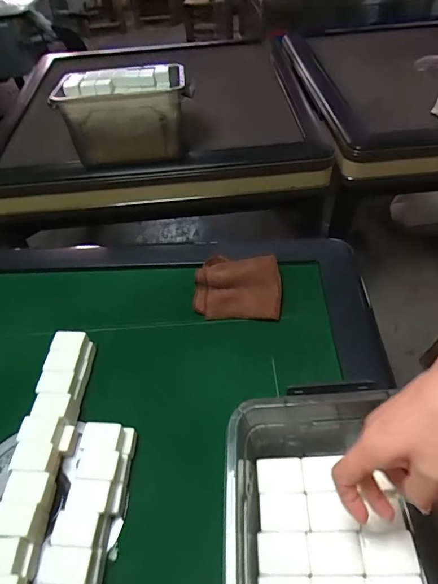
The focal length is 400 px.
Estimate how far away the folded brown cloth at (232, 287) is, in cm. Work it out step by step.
Edges: (195, 287), (282, 287)
True span ~ 15.9 cm
Apparent span = 282 - 195 = 87 px
Distance from the camera = focal length * true span / apparent span = 400 * 15.9 / 87 = 73.1 cm
